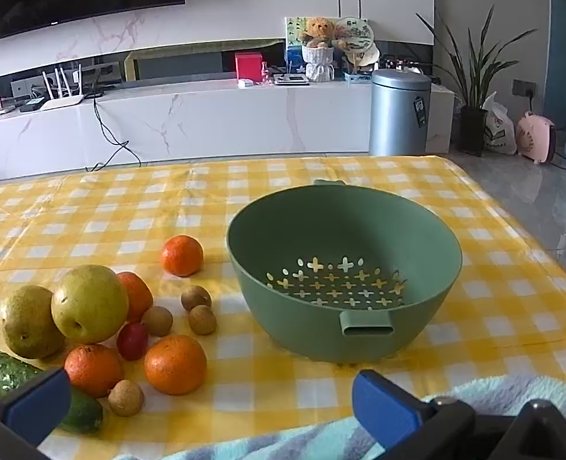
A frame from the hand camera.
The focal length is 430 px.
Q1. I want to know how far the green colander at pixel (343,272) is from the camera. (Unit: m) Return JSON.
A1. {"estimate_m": 0.452}

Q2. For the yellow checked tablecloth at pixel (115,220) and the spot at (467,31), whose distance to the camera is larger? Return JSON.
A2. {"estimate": "spot at (467,31)"}

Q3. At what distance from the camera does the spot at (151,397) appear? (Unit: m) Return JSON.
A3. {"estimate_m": 0.305}

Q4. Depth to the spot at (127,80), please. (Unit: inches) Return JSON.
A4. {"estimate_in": 77.5}

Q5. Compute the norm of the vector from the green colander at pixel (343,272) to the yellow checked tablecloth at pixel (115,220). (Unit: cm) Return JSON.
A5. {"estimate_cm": 31.2}

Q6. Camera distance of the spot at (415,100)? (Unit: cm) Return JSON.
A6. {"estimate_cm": 162.7}

